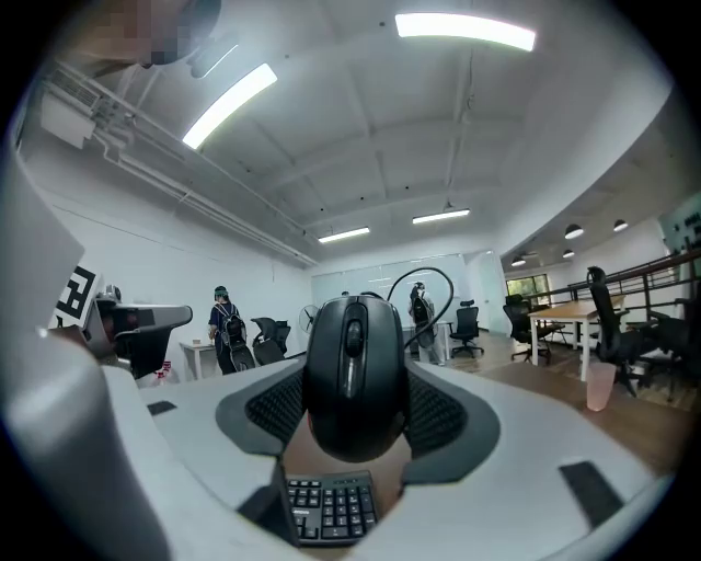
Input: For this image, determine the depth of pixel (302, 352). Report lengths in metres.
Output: 4.33 m
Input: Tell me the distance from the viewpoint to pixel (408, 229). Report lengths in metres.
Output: 4.43 m
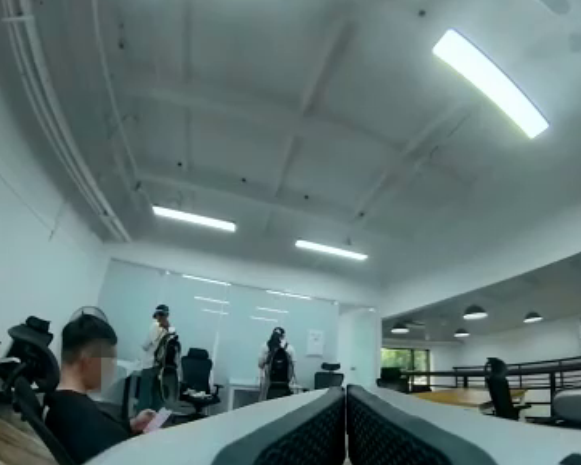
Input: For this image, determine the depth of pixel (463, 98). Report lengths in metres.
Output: 2.16 m
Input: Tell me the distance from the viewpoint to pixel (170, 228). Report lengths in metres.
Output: 4.63 m
